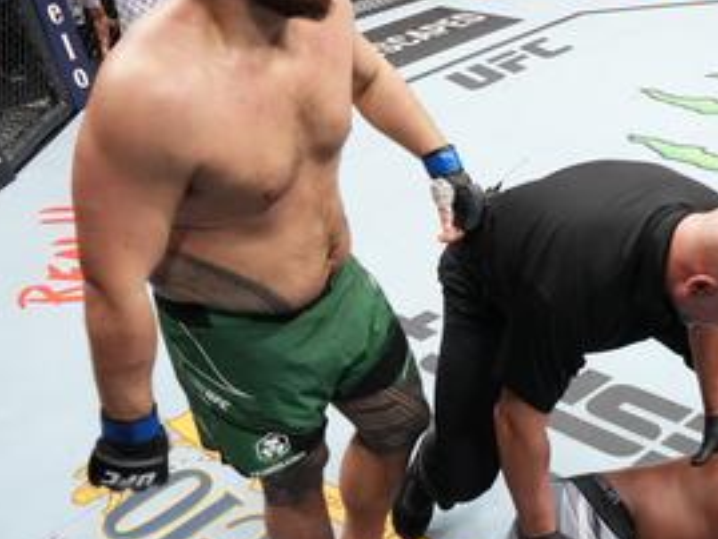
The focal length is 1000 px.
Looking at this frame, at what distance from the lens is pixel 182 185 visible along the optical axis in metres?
1.48

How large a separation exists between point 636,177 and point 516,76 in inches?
133

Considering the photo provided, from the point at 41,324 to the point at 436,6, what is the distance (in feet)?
12.3

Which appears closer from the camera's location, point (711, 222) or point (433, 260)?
point (711, 222)

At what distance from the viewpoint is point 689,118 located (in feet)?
13.5

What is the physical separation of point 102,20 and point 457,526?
424 cm

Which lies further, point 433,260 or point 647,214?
point 433,260

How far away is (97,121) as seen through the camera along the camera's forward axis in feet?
4.71

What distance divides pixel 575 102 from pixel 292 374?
122 inches

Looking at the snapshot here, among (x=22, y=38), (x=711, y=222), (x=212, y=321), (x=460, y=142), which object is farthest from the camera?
(x=22, y=38)

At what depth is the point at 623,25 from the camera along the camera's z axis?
5504 mm

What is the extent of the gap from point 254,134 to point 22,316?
2.24 meters

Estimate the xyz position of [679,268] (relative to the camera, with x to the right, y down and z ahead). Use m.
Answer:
(0.48, 0.00, 1.45)

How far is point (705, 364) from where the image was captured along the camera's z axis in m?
1.73

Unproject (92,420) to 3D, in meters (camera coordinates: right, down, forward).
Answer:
(-0.71, 0.41, 2.92)

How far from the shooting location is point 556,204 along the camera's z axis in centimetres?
168

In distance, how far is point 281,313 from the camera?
1.72 meters

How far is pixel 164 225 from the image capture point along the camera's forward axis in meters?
1.49

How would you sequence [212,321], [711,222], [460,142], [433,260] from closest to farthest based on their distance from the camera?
1. [711,222]
2. [212,321]
3. [433,260]
4. [460,142]

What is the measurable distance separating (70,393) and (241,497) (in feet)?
2.56

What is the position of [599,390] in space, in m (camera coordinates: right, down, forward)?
(0.65, 0.33, 2.64)

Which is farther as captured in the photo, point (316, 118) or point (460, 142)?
point (460, 142)

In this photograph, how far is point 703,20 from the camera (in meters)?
5.38
